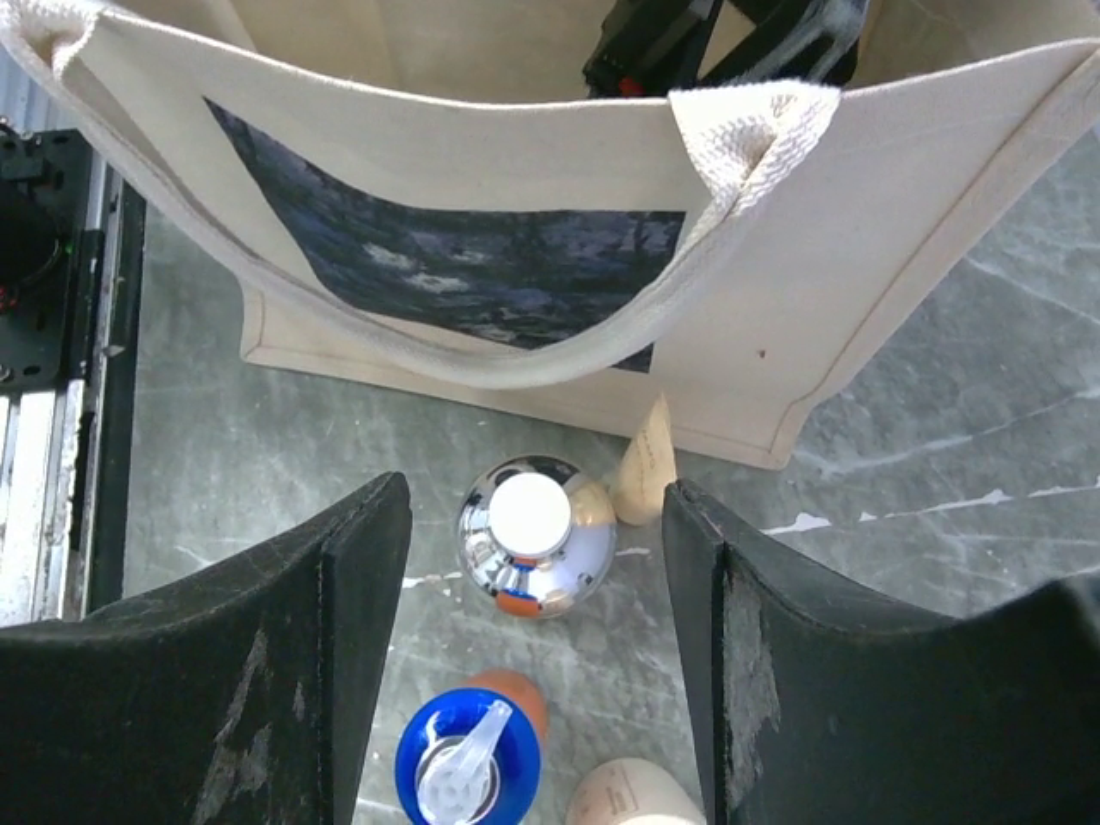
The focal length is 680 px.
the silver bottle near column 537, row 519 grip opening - 6.8 cm.
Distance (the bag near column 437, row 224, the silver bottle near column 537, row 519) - 10.9 cm.
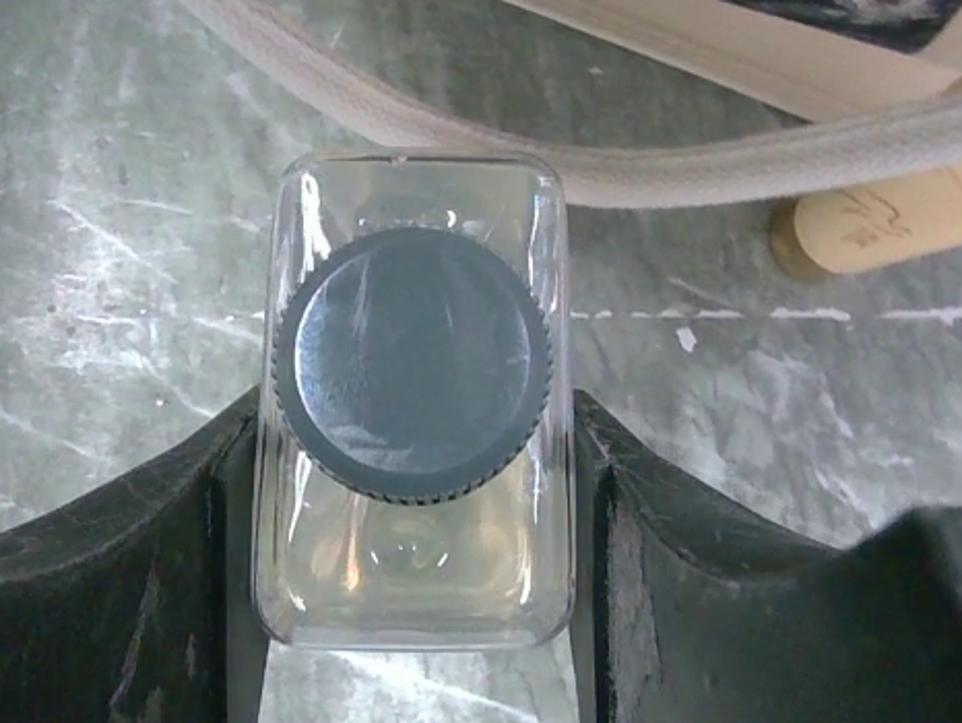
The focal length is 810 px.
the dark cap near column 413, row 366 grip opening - 3.4 cm.
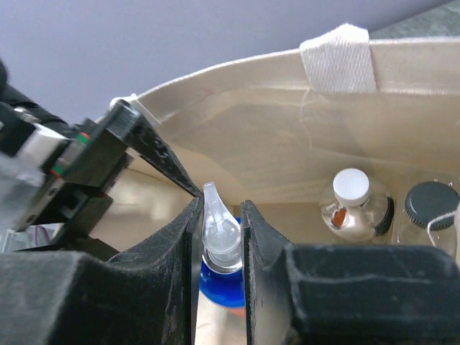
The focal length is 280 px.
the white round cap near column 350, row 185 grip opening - 3.0 cm.
